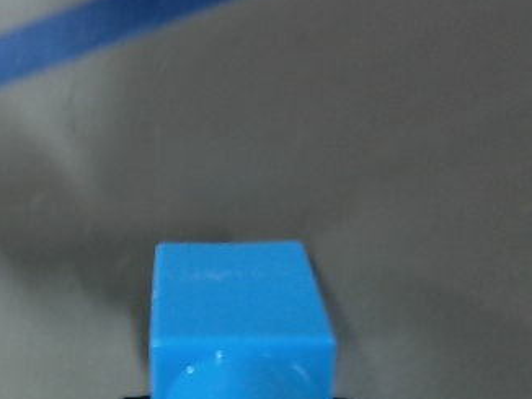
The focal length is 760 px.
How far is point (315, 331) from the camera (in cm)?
12.7
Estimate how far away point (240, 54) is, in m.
0.150
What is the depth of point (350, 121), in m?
0.155
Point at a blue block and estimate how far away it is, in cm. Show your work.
Pixel: (242, 342)
Endpoints: (152, 396), (330, 396)
Size in pixels = 330 − 152 = 178 px
Real size ≈ 3.0 cm
Distance = focal length × real size ÷ size in pixels = 760 × 3.0 ÷ 178 = 12.8 cm
